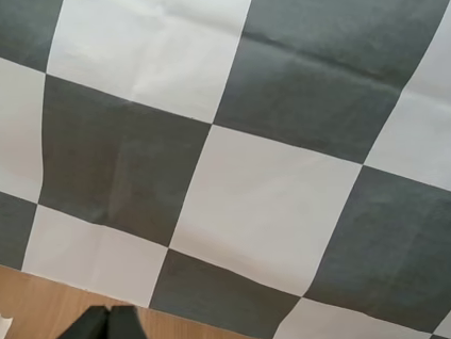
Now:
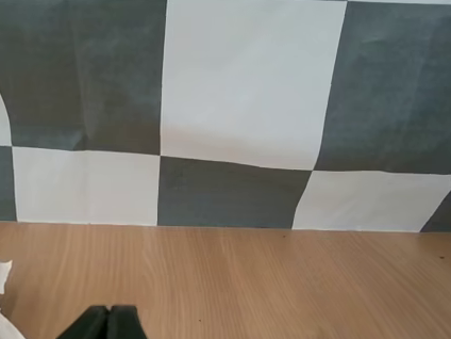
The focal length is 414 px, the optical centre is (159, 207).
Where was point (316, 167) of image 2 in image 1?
[305, 295]
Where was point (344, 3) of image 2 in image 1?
[359, 166]
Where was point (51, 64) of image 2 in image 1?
[96, 150]
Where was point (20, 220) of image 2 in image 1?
[24, 270]
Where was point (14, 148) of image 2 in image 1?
[39, 206]
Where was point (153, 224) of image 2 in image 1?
[145, 306]
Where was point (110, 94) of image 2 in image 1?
[139, 186]
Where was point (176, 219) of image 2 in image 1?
[167, 306]
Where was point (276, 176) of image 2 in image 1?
[267, 293]
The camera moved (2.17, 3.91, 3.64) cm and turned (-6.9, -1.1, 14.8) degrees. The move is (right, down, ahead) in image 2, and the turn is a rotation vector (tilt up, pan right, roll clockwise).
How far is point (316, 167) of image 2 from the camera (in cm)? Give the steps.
In image 1: (305, 295)
Lens distortion: small
Without the rotation = (305, 295) rotated by (6.9, 1.1, -14.8) degrees = (323, 204)
Parallax in y = 204 − 167 = 37 px
Pixels from centre = 204 − 207 = -3 px
Depth = (focal length × move down − pixels from centre × move ahead) / parallax = (414 × 3.91 − (-3) × 3.64) / 37 = (1618.74 − (-10.92)) / 37 = 1629.66 / 37 = 44.0 cm
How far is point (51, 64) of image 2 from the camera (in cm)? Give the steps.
In image 1: (96, 150)
Lens distortion: small
Without the rotation = (96, 150) rotated by (6.9, 1.1, -14.8) degrees = (84, 116)
Parallax in y = 116 − 64 = 52 px
Pixels from centre = 116 − 207 = -91 px
Depth = (focal length × move down − pixels from centre × move ahead) / parallax = (414 × 3.91 − (-91) × 3.64) / 52 = (1618.74 − (-331.24)) / 52 = 1949.98 / 52 = 37.5 cm
